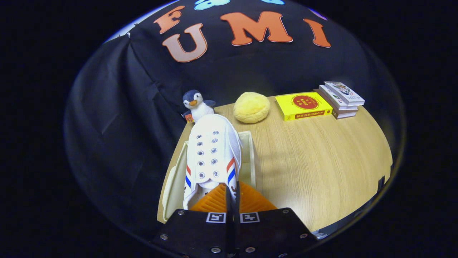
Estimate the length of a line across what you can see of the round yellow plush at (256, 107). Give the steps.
Physical span: about 16.7 cm
Endpoints: (233, 107), (270, 107)
Span in the image = 270 - 233 = 37 px
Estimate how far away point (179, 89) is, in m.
0.80
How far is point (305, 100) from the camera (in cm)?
51.1
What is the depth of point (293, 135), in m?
0.44
